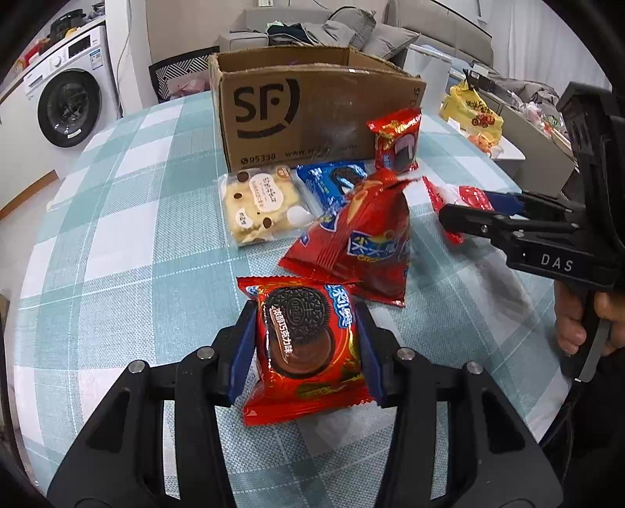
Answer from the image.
does the red Oreo packet @ (306, 344) sit closer to the lens than the cardboard box @ (312, 117) does

yes

0.4 m: is the checked tablecloth @ (128, 249) farther than that from the camera?

no

Depth-wise, pixel (274, 96) or pixel (330, 292): which comes first?

pixel (330, 292)

